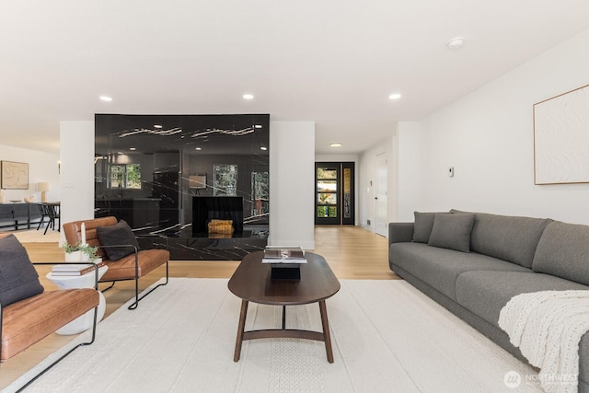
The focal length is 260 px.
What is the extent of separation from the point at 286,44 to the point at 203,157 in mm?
2679

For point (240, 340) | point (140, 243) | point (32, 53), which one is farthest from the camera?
point (140, 243)

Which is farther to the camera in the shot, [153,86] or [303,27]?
[153,86]

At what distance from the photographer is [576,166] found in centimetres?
228

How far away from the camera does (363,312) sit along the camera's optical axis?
235 cm

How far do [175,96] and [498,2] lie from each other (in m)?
3.61

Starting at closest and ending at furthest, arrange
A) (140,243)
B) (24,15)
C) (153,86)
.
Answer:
(24,15) < (153,86) < (140,243)

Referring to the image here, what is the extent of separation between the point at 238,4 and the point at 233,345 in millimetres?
2438

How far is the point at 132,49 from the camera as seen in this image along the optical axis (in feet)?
8.16

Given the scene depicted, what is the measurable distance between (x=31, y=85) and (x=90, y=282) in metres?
2.90

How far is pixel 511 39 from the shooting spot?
2.32 meters

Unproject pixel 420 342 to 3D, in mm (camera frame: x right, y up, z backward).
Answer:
(897, -1045, -1874)

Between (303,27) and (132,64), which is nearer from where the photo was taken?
(303,27)

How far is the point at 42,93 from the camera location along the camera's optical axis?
11.7ft

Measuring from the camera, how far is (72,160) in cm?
498

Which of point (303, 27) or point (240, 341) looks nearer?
point (240, 341)

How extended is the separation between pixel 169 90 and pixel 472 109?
159 inches

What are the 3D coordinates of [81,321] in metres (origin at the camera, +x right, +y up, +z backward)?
(-1.61, -0.94, -1.98)

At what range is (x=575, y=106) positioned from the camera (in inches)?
89.4

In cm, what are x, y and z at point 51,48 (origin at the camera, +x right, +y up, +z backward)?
(-228, 139, -246)

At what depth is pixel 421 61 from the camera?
2.70 meters

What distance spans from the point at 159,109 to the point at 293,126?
225cm

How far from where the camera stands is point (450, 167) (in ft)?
13.2
